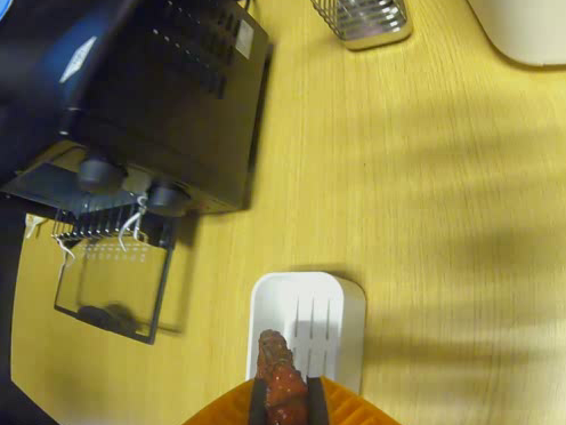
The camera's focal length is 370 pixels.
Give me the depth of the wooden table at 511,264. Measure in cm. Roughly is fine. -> The camera sees the wooden table at 511,264 at a depth of 19 cm.
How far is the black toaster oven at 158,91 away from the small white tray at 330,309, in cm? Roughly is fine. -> Going straight from the black toaster oven at 158,91 to the small white tray at 330,309 covers 21 cm.
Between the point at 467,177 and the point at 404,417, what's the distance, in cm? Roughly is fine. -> Between the point at 467,177 and the point at 404,417, the distance is 19 cm.
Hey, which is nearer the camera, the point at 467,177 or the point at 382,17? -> Of the point at 382,17 and the point at 467,177, the one nearer the lens is the point at 467,177.
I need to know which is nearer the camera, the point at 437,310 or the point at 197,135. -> In the depth comparison of the point at 437,310 and the point at 197,135, the closer one is the point at 437,310.
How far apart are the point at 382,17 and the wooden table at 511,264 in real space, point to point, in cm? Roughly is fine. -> The vector from the point at 382,17 to the wooden table at 511,264 has a length of 25 cm.
